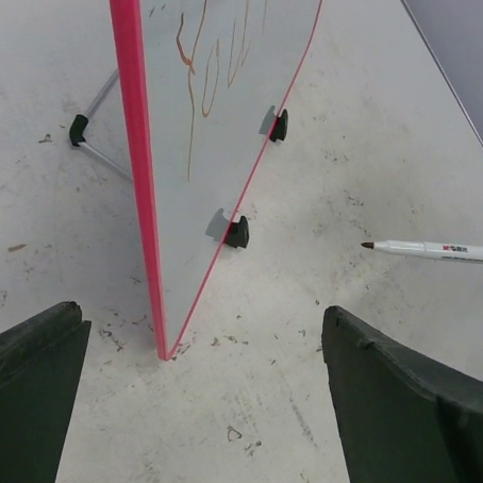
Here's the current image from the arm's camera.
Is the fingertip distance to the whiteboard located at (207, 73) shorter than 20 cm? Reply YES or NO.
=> YES
